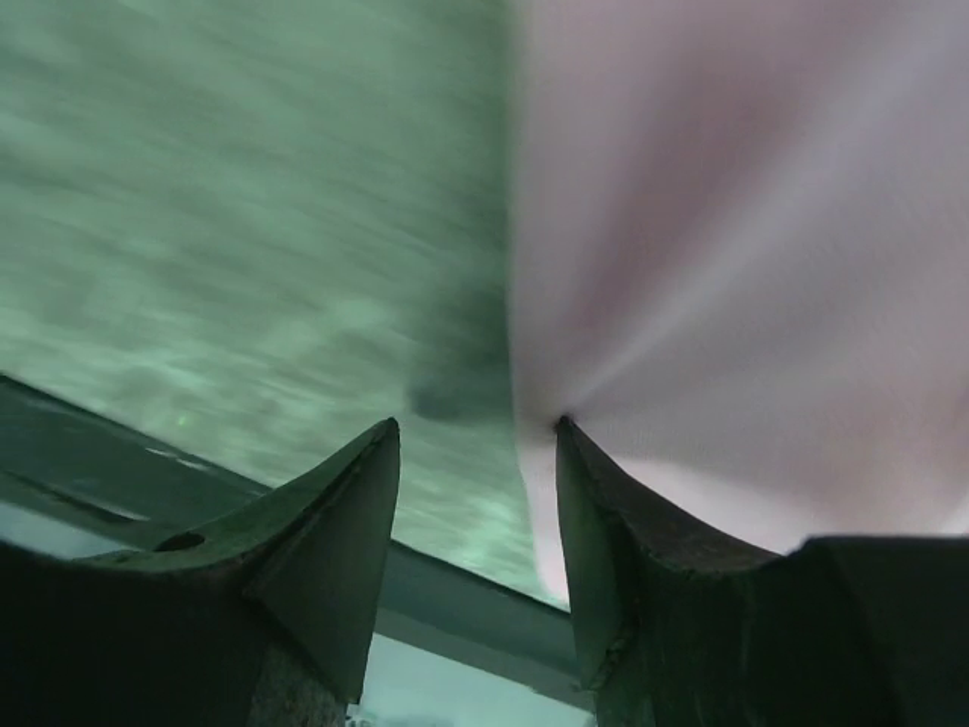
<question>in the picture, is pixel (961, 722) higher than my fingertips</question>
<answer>no</answer>
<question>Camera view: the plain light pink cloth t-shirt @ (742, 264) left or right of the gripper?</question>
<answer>right</answer>
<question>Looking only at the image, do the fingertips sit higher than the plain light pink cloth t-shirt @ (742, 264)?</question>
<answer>no</answer>
